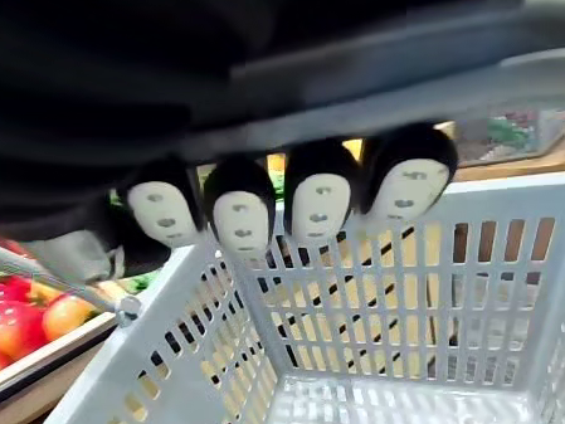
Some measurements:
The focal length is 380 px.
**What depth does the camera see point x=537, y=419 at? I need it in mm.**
roughly 288 mm

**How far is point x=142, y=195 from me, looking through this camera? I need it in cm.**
roughly 7.8 cm

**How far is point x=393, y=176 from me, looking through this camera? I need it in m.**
roughly 0.081 m

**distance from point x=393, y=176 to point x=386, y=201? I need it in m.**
roughly 0.008 m

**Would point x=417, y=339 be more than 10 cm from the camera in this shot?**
yes

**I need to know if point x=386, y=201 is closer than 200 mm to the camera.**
yes

